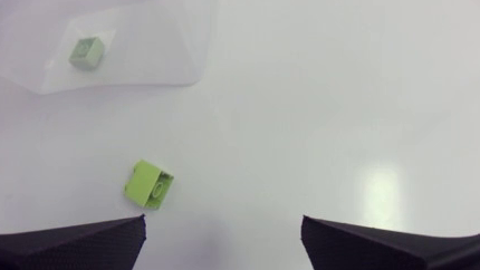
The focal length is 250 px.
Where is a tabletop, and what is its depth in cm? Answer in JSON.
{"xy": [348, 103], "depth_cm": 20.5}
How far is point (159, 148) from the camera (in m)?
0.22
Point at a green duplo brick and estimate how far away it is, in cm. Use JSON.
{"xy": [149, 184], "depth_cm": 17.5}
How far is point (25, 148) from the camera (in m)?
0.24
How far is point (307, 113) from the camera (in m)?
0.21
